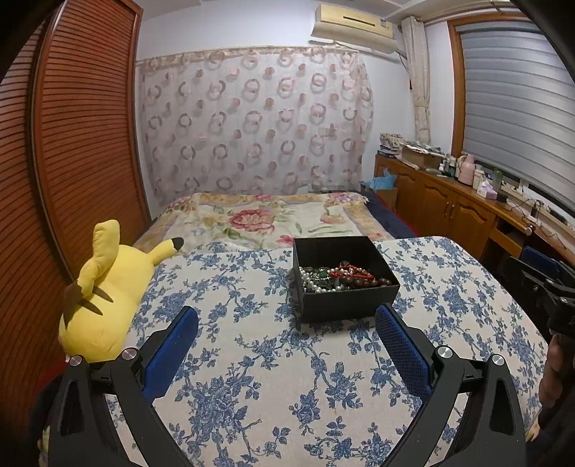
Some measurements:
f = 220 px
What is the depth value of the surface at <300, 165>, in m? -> 2.104 m.
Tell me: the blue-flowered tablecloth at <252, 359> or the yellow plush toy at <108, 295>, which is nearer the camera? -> The blue-flowered tablecloth.
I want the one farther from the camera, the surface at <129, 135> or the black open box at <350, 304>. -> The surface at <129, 135>.
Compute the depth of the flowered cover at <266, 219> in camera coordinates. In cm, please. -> 120.6 cm.
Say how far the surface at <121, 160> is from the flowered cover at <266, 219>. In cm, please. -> 87.4 cm.
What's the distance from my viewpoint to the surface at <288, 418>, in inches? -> 6.7 in.
